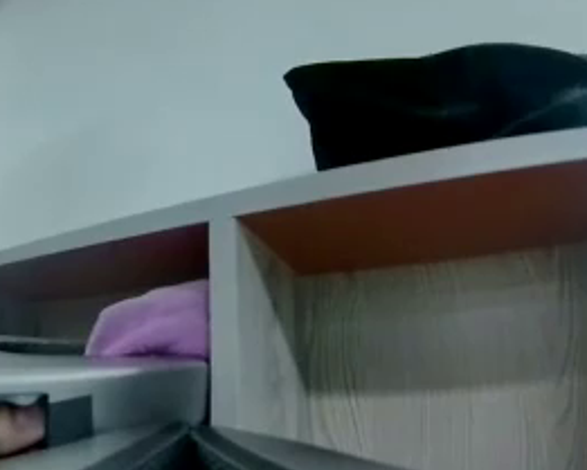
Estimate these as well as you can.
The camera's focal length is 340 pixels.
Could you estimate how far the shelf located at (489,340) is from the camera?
0.218 meters.
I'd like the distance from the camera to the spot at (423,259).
0.234 meters.
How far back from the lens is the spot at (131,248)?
0.164 meters.
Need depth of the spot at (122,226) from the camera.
0.149 meters.
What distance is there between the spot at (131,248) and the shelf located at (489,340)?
0.232 meters.
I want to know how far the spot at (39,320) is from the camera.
0.308 meters.
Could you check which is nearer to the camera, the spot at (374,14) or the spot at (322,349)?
The spot at (322,349).
